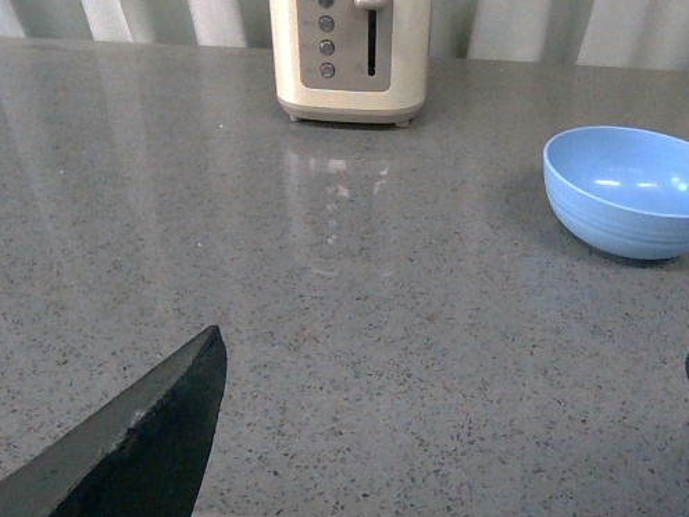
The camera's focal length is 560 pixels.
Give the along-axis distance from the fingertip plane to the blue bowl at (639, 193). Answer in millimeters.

309 millimeters

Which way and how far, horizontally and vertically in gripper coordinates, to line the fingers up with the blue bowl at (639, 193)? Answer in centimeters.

right: 18 centimeters and down: 12 centimeters

